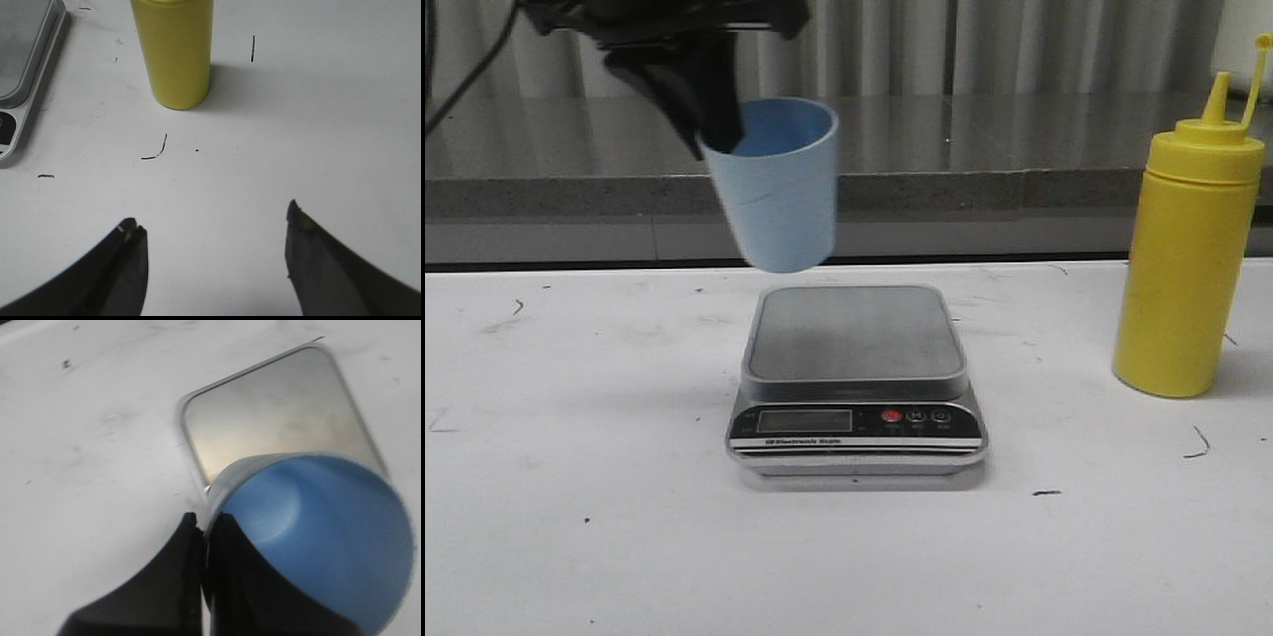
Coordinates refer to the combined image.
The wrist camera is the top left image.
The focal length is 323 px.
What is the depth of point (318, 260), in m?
0.085
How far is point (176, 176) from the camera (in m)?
0.321
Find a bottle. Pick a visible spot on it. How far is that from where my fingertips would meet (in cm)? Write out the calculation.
Where the fingertips would meet: pixel (216, 239), depth ≈ 11.7 cm
Bottle: pixel (172, 49), depth ≈ 26.0 cm
Forward = object depth - fingertip depth = 26.0 - 11.7 = 14.3 cm
Right of the fingertips ≈ -3.2 cm
Down from the fingertips ≈ -11.2 cm
Straight-line distance = √(forward² + right² + down²) = √(14.3² + (-3.2)² + (-11.2)²) = 18.4 cm
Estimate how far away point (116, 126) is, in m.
0.339
